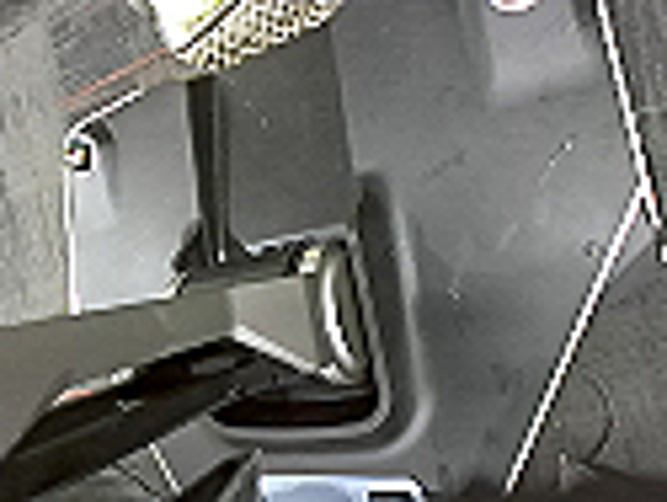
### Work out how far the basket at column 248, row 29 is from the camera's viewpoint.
Estimated at 68.8 cm.

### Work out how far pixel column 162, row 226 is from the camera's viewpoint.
Estimated at 56.1 cm.

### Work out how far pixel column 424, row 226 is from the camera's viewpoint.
Estimated at 42.5 cm.

